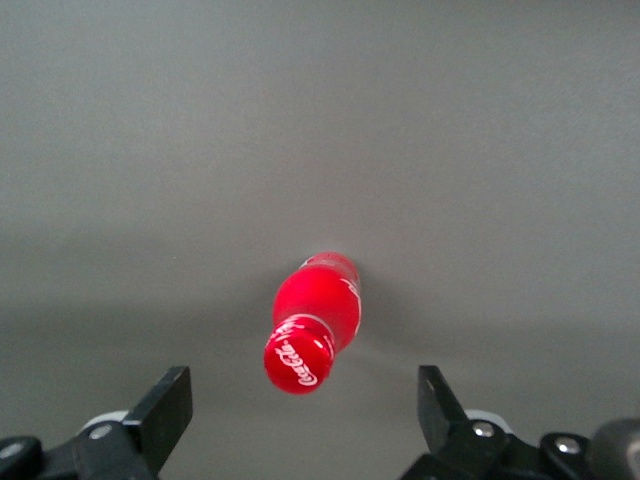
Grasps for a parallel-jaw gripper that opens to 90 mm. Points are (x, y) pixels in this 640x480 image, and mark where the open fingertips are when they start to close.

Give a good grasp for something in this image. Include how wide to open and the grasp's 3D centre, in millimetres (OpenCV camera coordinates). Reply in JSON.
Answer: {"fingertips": [[258, 305], [361, 339]], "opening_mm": 51, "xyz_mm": [-7, 38, 180]}

